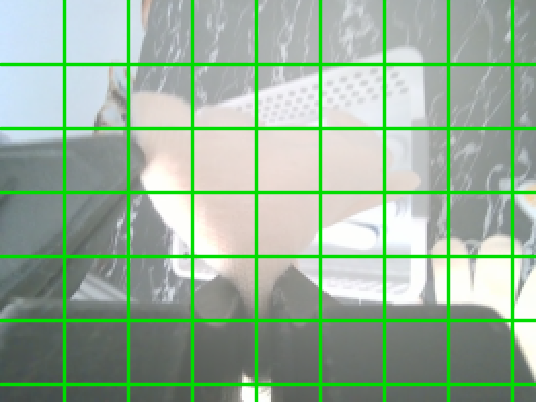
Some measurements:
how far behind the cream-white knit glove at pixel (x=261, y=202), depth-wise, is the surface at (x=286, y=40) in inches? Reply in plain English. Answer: The range offset of the surface at (x=286, y=40) beyond the cream-white knit glove at pixel (x=261, y=202) is 14.1 inches.
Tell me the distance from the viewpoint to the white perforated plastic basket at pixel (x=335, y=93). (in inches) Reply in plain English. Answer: The photo places the white perforated plastic basket at pixel (x=335, y=93) at a depth of 13.5 inches.
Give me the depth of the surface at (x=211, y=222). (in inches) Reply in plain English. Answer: In camera coordinates, the surface at (x=211, y=222) has a depth of 3.8 inches.
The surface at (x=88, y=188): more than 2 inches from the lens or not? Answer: Yes.
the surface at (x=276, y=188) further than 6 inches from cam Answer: No.
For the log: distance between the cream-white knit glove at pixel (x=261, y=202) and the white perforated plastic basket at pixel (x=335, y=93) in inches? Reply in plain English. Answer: Straight-line distance, the cream-white knit glove at pixel (x=261, y=202) to the white perforated plastic basket at pixel (x=335, y=93): 10.9 inches.
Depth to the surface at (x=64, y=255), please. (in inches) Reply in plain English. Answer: The photo places the surface at (x=64, y=255) at a depth of 3.6 inches.
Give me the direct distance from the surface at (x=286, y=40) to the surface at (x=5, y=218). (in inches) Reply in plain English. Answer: distance from the surface at (x=286, y=40) to the surface at (x=5, y=218) is roughly 17.9 inches
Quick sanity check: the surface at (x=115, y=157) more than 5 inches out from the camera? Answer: No.
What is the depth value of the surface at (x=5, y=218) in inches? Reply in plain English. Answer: The surface at (x=5, y=218) is at a depth of 3.4 inches.
